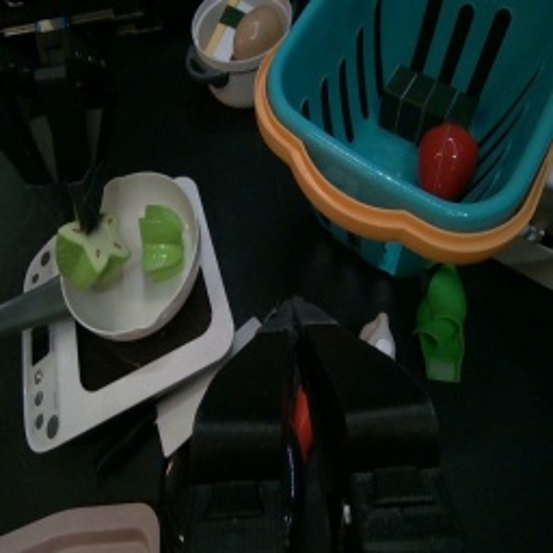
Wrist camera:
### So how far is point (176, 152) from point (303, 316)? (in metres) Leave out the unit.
0.326

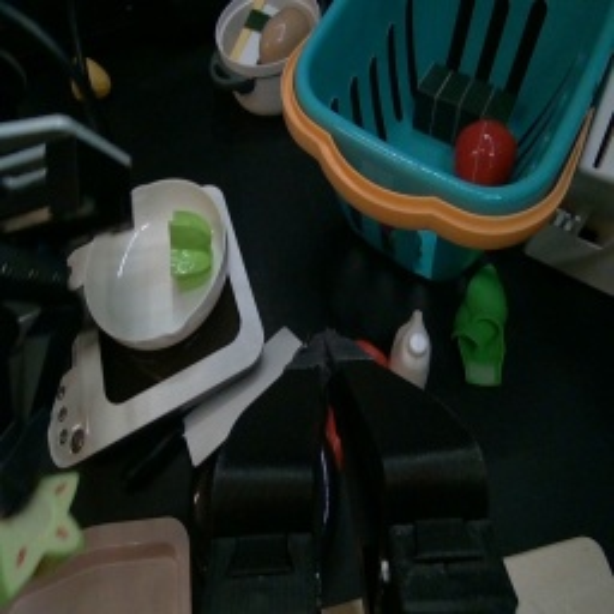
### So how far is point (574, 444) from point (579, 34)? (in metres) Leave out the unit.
0.249

